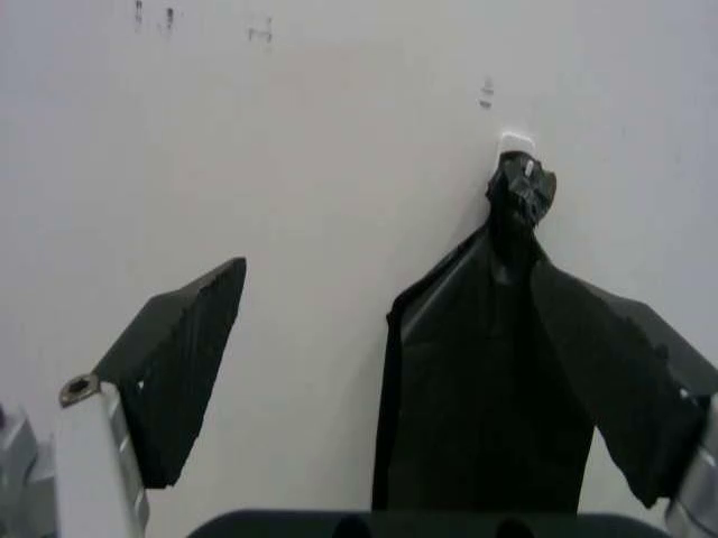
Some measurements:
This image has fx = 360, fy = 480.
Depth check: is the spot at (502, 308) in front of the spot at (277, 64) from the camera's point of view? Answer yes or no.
No.
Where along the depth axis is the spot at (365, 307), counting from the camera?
In this image, the depth of the spot at (365, 307) is roughly 0.472 m.
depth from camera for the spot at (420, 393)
Looking through the camera, the spot at (420, 393) is about 0.455 m away.
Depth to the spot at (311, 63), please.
The camera is separated from the spot at (311, 63) by 0.414 m.
